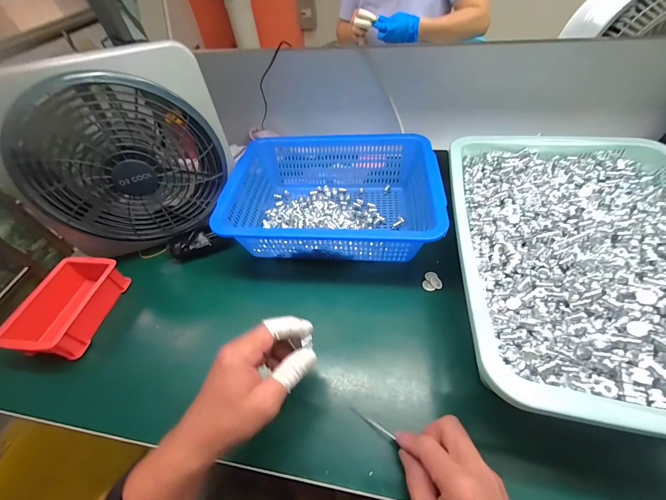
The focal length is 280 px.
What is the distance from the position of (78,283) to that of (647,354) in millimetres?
764

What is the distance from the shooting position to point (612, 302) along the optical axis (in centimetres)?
29.9

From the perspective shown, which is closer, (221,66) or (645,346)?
(645,346)

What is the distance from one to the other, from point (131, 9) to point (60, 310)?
1.818 meters

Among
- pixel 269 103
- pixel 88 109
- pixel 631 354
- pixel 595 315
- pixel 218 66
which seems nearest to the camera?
pixel 631 354

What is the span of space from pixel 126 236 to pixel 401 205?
0.507 meters

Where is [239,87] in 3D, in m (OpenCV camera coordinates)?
(-0.214, -0.373, 0.646)

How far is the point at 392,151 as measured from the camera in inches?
22.06

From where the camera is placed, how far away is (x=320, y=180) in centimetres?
60.8

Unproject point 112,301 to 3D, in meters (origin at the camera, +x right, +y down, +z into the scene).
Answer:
(-0.361, 0.084, 0.462)

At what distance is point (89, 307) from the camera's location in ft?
1.367

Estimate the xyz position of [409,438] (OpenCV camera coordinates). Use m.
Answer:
(0.077, 0.190, 0.284)

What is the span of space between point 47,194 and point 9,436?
137.8 cm

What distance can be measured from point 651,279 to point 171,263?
2.345 feet

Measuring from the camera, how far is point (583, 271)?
33.3 cm

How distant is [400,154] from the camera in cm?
56.1

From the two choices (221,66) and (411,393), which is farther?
(221,66)

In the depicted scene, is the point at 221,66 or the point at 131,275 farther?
the point at 221,66

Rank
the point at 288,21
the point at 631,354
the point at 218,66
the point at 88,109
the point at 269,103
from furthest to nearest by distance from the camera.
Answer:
the point at 288,21
the point at 269,103
the point at 218,66
the point at 88,109
the point at 631,354

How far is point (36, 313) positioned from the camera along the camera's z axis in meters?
0.420

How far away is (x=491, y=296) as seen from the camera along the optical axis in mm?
347

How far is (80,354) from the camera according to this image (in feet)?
1.351

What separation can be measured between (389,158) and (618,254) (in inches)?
14.99
